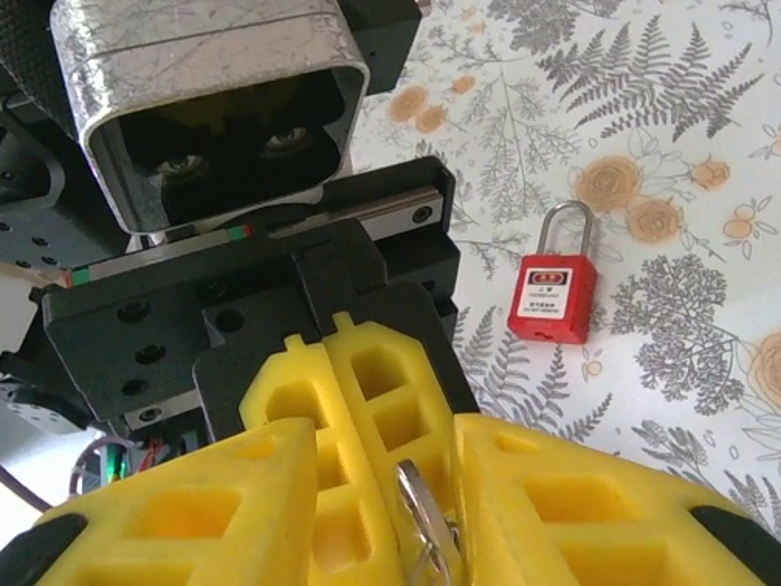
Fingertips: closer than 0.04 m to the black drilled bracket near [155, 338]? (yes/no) No
